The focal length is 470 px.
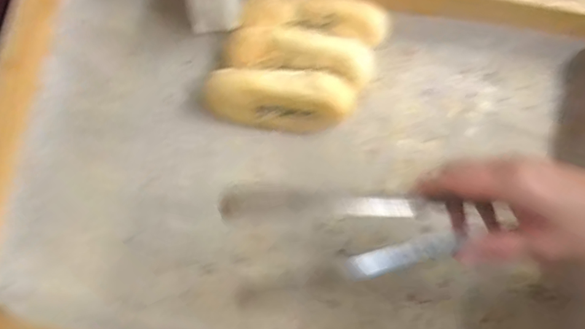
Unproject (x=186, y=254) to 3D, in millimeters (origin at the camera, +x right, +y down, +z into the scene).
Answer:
(-108, 92, 479)

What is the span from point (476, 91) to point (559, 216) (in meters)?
0.223

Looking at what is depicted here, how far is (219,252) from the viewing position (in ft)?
1.565

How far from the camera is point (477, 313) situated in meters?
0.459

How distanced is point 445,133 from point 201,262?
28.5cm

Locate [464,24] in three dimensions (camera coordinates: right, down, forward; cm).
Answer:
(17.6, -14.4, 48.2)

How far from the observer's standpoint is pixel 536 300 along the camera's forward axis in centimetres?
45.4

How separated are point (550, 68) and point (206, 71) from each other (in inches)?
14.22

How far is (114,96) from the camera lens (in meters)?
0.526

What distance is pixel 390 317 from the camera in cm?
46.0

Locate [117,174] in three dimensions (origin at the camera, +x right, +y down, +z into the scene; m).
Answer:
(-0.185, 0.010, 0.497)

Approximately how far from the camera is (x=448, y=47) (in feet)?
1.637

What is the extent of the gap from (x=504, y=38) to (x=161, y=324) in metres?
0.445

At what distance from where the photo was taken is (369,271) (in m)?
0.312

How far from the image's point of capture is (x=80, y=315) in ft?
1.539

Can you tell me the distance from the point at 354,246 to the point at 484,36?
0.253 metres

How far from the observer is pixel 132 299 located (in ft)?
1.535

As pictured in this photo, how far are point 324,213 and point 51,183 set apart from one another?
0.944ft
